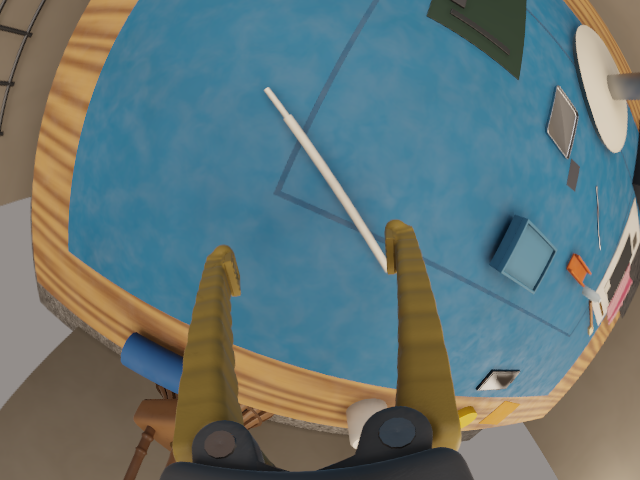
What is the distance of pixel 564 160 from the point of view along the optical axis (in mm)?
318

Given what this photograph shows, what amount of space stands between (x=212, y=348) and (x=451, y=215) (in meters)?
0.366

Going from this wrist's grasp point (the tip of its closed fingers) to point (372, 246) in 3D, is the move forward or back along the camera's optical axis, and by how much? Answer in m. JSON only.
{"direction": "forward", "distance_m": 0.111}

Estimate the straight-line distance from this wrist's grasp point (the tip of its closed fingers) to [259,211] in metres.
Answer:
0.136

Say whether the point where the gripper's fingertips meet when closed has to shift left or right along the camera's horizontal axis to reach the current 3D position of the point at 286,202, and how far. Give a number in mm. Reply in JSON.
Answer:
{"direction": "left", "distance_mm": 36}

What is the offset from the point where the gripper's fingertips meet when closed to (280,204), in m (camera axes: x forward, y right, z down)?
(0.100, -0.045, -0.060)

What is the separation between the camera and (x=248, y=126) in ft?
0.979

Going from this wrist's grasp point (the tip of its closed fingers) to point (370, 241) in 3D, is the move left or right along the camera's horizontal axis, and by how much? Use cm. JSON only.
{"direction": "right", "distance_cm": 8.0}

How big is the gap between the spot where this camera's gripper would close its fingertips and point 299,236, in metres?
0.118

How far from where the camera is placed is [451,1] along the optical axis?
0.229 metres

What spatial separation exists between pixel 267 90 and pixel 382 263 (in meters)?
0.288

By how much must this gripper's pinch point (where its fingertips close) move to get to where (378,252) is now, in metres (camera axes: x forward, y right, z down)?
(0.114, 0.093, 0.007)

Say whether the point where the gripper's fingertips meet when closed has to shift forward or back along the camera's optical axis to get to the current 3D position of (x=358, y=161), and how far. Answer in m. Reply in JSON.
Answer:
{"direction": "forward", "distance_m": 0.086}

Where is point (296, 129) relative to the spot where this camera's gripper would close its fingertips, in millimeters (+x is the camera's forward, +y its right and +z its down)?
(59, -20, -151)

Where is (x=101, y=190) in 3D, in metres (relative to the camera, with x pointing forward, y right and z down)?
(0.308, -0.381, -0.086)

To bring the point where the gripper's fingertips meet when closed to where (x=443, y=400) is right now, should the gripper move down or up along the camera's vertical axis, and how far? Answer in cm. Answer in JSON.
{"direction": "down", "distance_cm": 3.4}

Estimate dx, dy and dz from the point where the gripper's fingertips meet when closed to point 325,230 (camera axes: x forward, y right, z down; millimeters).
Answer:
(114, 17, -25)

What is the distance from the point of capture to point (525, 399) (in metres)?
0.594

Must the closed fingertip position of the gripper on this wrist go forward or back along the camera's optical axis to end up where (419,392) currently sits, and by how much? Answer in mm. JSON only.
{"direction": "back", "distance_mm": 174}
